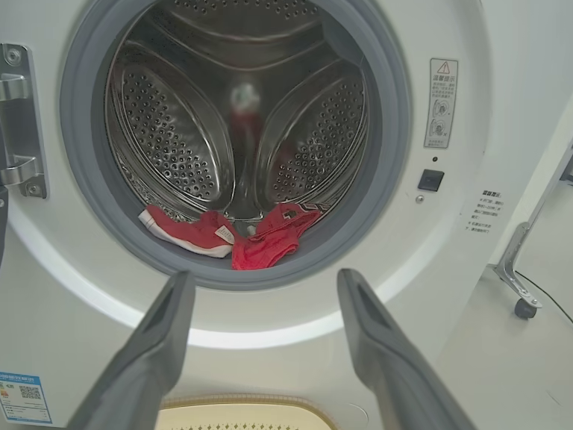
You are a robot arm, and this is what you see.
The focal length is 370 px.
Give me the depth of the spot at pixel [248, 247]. 41.4 cm
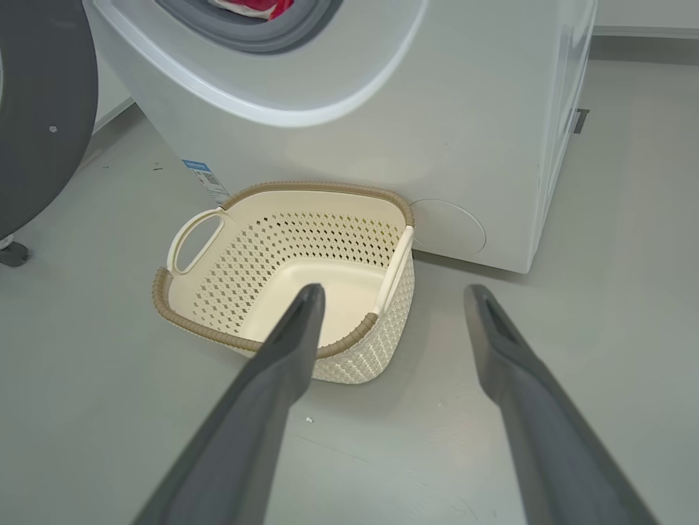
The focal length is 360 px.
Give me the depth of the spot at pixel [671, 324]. 33.8 cm
